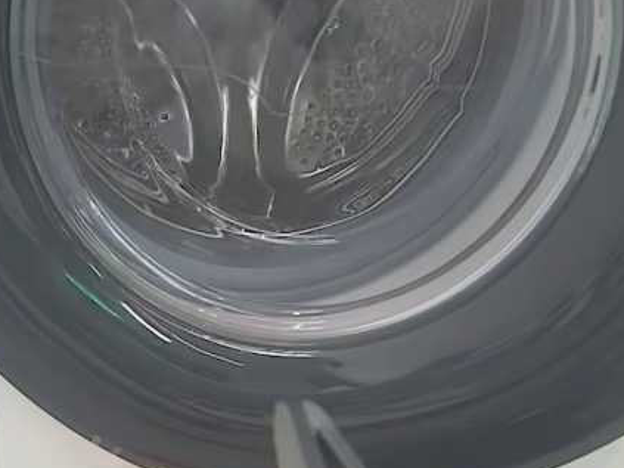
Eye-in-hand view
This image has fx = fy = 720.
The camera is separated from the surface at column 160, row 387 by 0.449m.
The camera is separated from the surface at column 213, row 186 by 0.481m.
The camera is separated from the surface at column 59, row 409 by 0.435m.
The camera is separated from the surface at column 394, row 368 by 0.459m.
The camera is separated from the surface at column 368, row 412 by 0.454m.
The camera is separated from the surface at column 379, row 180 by 0.488m.
